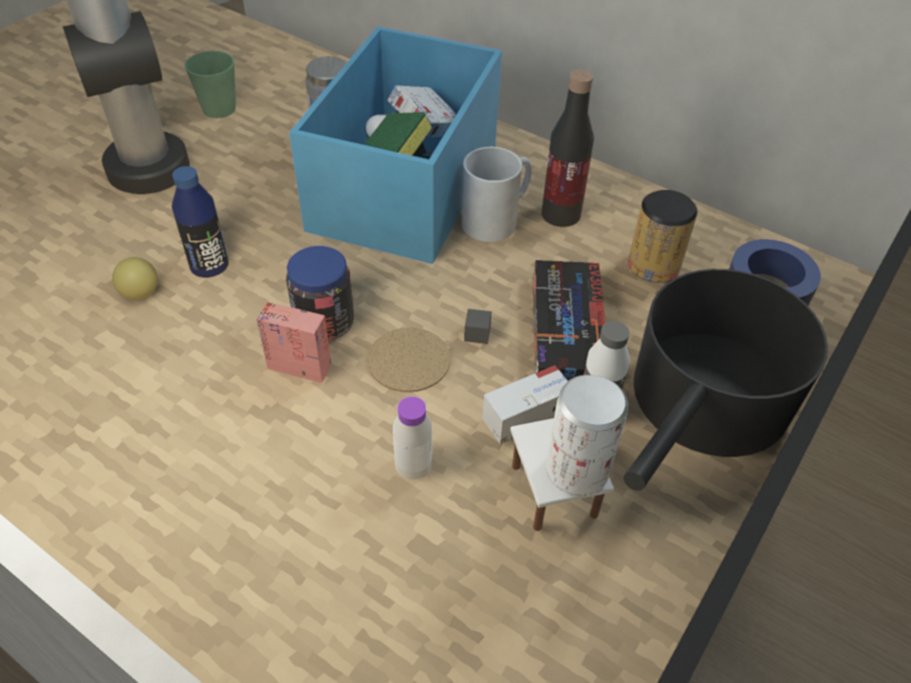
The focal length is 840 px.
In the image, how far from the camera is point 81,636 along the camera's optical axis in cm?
49.5

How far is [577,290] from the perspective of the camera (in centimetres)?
110.2

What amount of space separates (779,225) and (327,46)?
1112mm

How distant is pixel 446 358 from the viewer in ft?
3.488

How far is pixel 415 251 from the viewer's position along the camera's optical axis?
117.7cm

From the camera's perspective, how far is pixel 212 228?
1104 millimetres

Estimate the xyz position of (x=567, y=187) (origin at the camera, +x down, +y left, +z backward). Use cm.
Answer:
(-21.8, -15.8, -118.8)

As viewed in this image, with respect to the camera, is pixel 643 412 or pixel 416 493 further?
pixel 643 412

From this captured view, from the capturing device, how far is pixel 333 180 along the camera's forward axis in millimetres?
1132

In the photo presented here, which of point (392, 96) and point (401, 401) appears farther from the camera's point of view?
point (392, 96)

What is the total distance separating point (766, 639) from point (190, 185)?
1.497 meters

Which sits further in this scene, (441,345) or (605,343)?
(441,345)

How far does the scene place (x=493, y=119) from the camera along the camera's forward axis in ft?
4.304

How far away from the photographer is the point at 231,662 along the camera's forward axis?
0.806 metres

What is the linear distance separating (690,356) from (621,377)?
0.595 ft

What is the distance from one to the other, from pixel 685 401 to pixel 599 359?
104 millimetres

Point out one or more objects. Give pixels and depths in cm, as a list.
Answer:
- box (523,402): 96.3 cm
- can (661,235): 110.2 cm

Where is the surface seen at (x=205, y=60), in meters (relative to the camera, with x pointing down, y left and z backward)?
(-0.467, 0.415, -1.395)
